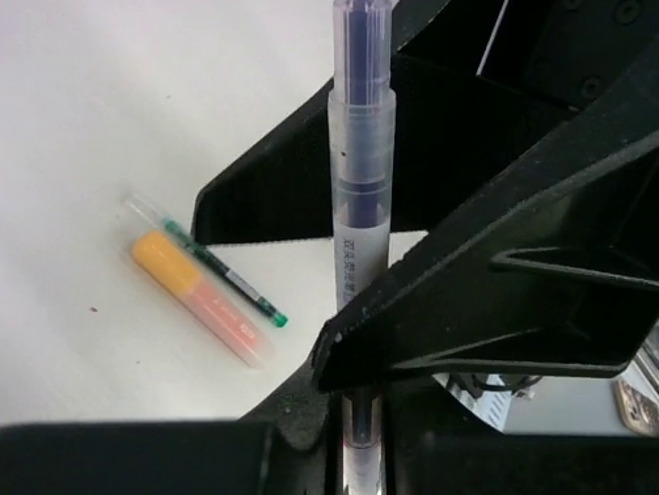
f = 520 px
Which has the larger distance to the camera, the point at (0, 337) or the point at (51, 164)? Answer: the point at (51, 164)
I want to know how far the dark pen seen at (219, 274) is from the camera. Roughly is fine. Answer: about 378 millimeters
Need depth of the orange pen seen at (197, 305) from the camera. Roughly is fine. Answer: about 347 millimeters
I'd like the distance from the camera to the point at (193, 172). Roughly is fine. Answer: about 408 millimeters
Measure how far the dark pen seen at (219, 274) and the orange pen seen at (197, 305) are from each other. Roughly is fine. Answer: about 37 millimeters
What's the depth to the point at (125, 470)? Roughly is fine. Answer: about 34 millimeters
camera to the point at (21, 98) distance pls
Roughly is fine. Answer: about 342 millimeters
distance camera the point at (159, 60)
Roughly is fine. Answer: about 437 millimeters
